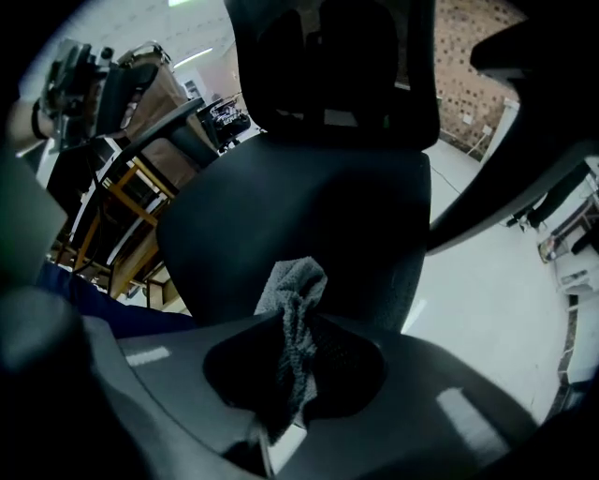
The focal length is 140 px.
1. Find the depth of point column 238, row 117. Report lengths in cm. Roughly is fine.
87 centimetres.
2. How far would I have to move to get from point column 238, row 117 to point column 261, row 136 in a straight line? Report lengths in cm. Roughly is fine.
93 centimetres.
3. Looking at this photo, what's the depth of point column 244, row 123? Report lengths in cm. Roughly is fine.
92 centimetres.
4. what is distance of point column 261, row 136 to the camera
Report lengths in cm. Roughly is fine.
36 centimetres.
